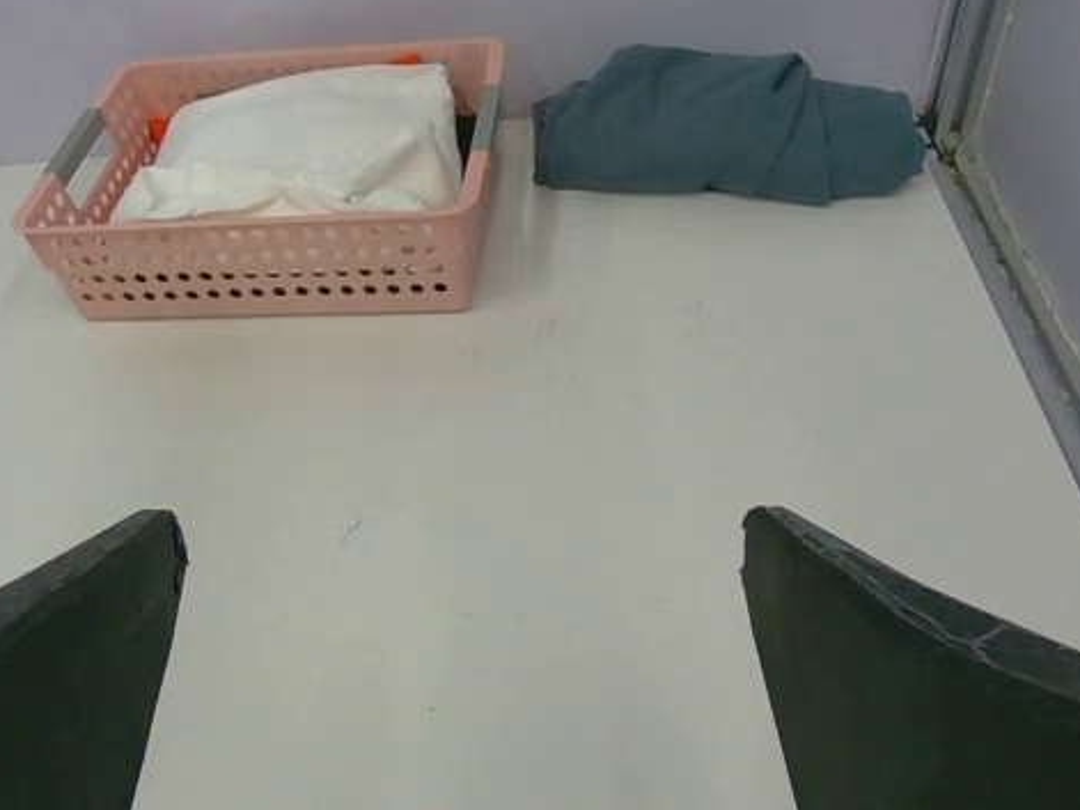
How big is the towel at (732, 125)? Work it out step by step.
Real size ≈ 26.1 cm
Opposite edges: (535, 112), (921, 139)
Size in pixels = sqrt((921 - 535)^2 + (139 - 112)^2) = 387 px
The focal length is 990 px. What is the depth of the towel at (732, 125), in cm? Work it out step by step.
Distance = focal length * real size / size in pixels = 990 * 26.1 / 387 = 66.8 cm
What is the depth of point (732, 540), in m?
0.485
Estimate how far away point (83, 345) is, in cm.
65.0
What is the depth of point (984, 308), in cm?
57.1
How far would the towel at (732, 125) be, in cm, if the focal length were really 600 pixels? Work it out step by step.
Distance = focal length * real size / size in pixels = 600 * 26.1 / 387 = 40.5 cm
